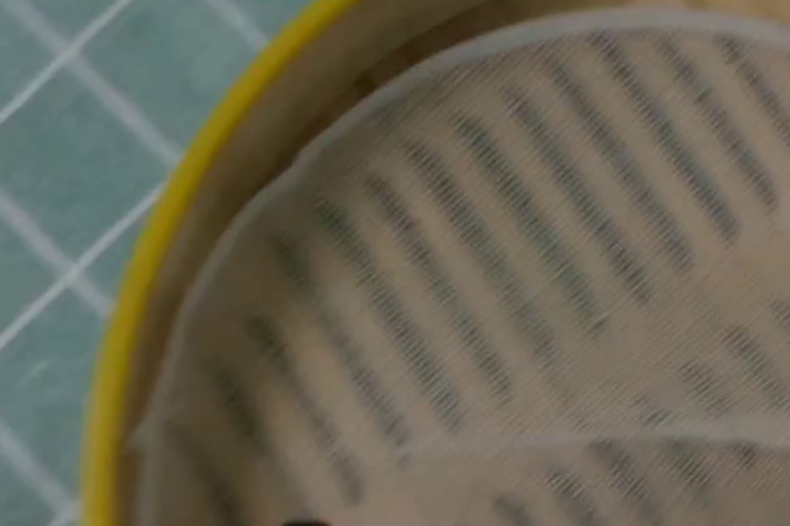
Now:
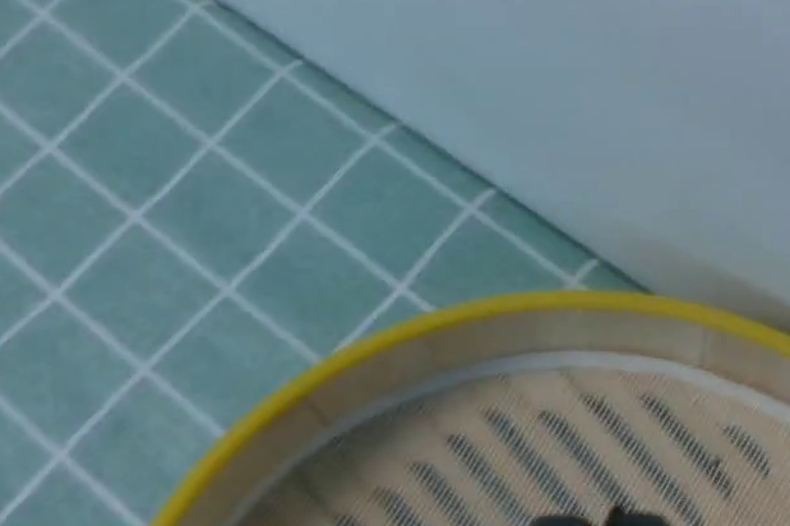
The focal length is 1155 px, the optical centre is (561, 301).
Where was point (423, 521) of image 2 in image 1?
[505, 156]
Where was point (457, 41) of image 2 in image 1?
out of view
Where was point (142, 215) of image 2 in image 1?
out of view
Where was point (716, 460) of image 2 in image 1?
out of view
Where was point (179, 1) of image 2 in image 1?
out of view
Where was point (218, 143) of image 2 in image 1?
out of view
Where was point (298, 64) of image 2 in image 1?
out of view
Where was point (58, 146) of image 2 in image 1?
out of view
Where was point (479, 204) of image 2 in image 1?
out of view
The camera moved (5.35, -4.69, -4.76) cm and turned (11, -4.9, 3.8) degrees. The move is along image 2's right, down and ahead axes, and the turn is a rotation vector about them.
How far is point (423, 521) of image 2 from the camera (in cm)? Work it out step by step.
In image 1: (505, 156)
Lens distortion: small
With the camera's turn undone = (505, 156) rotated by (-11, 4.9, -3.8) degrees = (602, 379)
Parallax in x = 602 - 423 = 179 px
Pixels from centre = 602 - 561 = 41 px
Depth = (focal length * move right - pixels from centre * move ahead) / parallax = (1155 * 5.35 - 41 * (-4.76)) / 179 = (6179.25 - (-195.16)) / 179 = 6374.41 / 179 = 35.6 cm
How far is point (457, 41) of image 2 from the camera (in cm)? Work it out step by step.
In image 1: out of view, so can't triangulate
Estimated depth: about 35.6 cm
